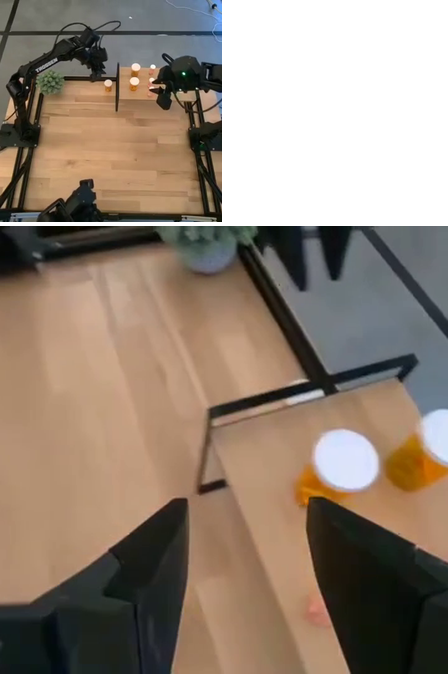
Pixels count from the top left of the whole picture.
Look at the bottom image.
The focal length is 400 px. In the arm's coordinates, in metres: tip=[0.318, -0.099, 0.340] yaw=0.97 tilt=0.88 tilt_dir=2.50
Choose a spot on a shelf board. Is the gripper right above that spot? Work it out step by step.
Shelf board: pixel (256, 506)
Where the gripper would land: (214, 632)
Gap right in the image ≈ 0.029 m
Gap up in the image ≈ 0.080 m
Image right, in the arm's axes = (cos(yaw), sin(yaw)) = (cos(0.97), sin(0.97)) = (0.565, 0.825)
Image up, in the arm's axes = (-sin(yaw), cos(yaw)) = (-0.825, 0.565)
Move = gap right × image right + gap up × image up = 0.029 × (0.565, 0.825) + 0.080 × (-0.825, 0.565) = (-0.050, 0.069) m
Target = tip + move = (0.318, -0.099) + (-0.050, 0.069) = (0.268, -0.030) m
Distance to move = √((-0.050)² + 0.069²) = 0.085 m
Lined up (within 0.02 m)? 0.085 ≥ 0.02, so no
